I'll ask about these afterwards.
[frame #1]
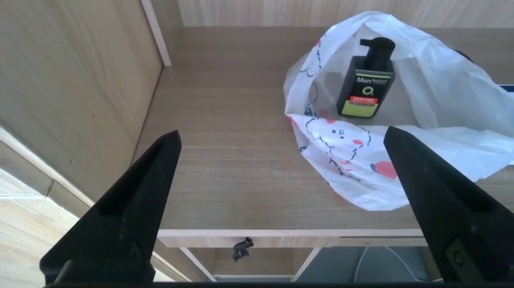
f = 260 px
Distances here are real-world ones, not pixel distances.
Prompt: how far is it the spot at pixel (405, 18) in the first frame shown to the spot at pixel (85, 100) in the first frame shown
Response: The real-world distance between the spot at pixel (405, 18) in the first frame shown and the spot at pixel (85, 100) in the first frame shown is approximately 64.6cm.

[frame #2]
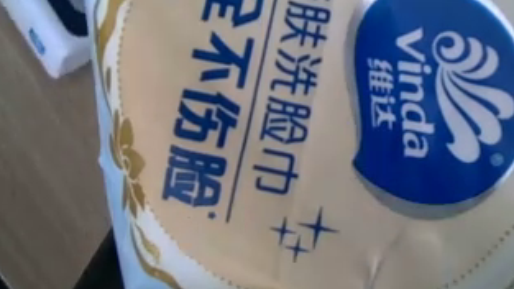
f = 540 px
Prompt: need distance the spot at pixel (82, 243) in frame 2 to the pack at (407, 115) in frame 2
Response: The spot at pixel (82, 243) in frame 2 and the pack at (407, 115) in frame 2 are 36.0cm apart.

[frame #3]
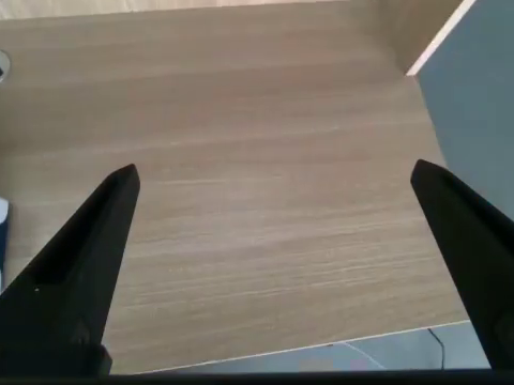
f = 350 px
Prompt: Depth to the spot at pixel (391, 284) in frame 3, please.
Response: The estimated depth of the spot at pixel (391, 284) in frame 3 from the camera is 41.3cm.

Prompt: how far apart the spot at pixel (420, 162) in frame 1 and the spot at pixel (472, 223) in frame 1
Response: Measured point to point, the spot at pixel (420, 162) in frame 1 and the spot at pixel (472, 223) in frame 1 are 2.8cm apart.

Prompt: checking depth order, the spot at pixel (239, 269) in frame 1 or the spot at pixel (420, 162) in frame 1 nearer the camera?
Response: Of the spot at pixel (239, 269) in frame 1 and the spot at pixel (420, 162) in frame 1, the one in front from the camera's view is the spot at pixel (420, 162) in frame 1.

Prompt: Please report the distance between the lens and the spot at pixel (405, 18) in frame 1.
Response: Looking through the camera, the spot at pixel (405, 18) in frame 1 is about 59.1cm away.

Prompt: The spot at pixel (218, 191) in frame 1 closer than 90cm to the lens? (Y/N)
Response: Y.

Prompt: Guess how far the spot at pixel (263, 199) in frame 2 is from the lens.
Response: The camera is separated from the spot at pixel (263, 199) in frame 2 by 6.4cm.

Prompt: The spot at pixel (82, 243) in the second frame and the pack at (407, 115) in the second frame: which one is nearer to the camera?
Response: Looking at the spot at pixel (82, 243) in the second frame and the pack at (407, 115) in the second frame, the camera sits closer to the pack at (407, 115) in the second frame.

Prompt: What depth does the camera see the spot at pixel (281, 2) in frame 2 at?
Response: The camera depth at the spot at pixel (281, 2) in frame 2 is 6.0cm.

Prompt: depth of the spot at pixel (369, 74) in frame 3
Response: Along the camera's viewing axis, the spot at pixel (369, 74) in frame 3 is 51.0cm out.

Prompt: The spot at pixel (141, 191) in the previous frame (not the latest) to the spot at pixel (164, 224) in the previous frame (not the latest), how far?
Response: A string stretched from the spot at pixel (141, 191) in the previous frame (not the latest) to the spot at pixel (164, 224) in the previous frame (not the latest) would measure 0.5cm.

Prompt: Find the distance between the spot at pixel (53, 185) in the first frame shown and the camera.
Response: The spot at pixel (53, 185) in the first frame shown is at a depth of 25.8cm.

